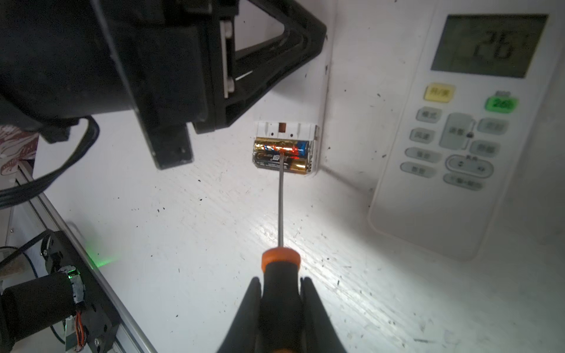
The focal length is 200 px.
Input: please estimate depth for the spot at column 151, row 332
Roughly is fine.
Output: Around 24 centimeters.
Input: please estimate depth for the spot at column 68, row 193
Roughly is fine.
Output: Around 32 centimeters.
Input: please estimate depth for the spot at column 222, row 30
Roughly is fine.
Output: Around 7 centimeters.
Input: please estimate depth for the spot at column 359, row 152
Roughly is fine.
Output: Around 14 centimeters.
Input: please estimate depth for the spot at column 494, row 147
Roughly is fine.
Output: Around 10 centimeters.
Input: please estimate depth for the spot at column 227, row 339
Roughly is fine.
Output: Around 6 centimeters.
